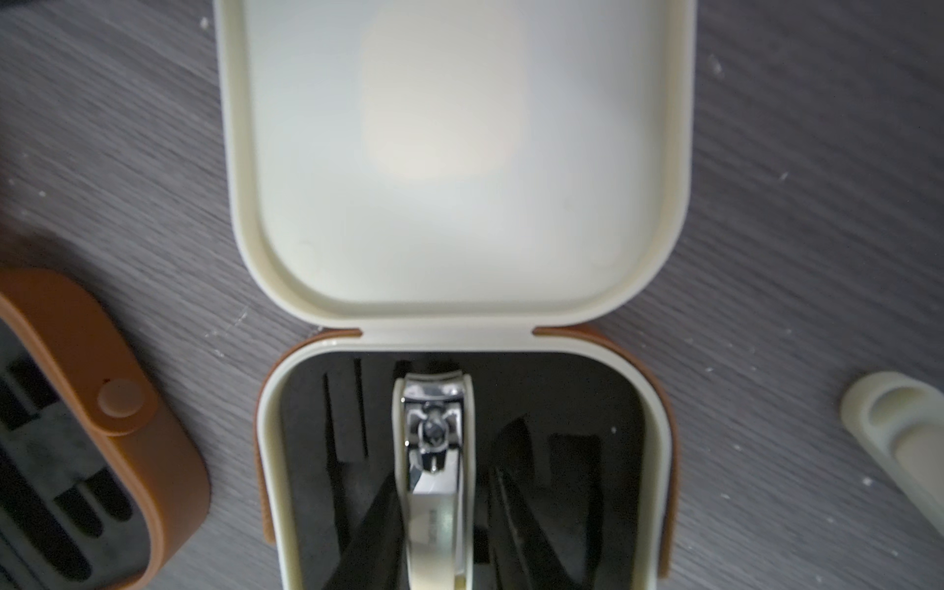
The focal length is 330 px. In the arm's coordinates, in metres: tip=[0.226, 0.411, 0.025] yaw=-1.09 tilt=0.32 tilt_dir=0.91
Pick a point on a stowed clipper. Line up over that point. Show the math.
Stowed clipper: pixel (434, 439)
Going straight down, the gripper lands at: (463, 484)
Gap right in the picture ~ -0.005 m
Gap up in the picture ~ 0.020 m
Picture right, in the arm's axes = (cos(yaw), sin(yaw)) = (cos(-1.09), sin(-1.09)) = (0.462, -0.887)
Picture up, in the arm's axes = (-sin(yaw), cos(yaw)) = (0.887, 0.462)
Move = gap right * picture right + gap up * picture up = -0.005 * (0.462, -0.887) + 0.020 * (0.887, 0.462) = (0.015, 0.014) m
New position = tip + move = (0.226, 0.411) + (0.015, 0.014) = (0.241, 0.425) m
Length of the move = sqrt(0.015**2 + 0.014**2) = 0.021 m
Already lined up (within 0.02 m)? 0.021 >= 0.02, so no
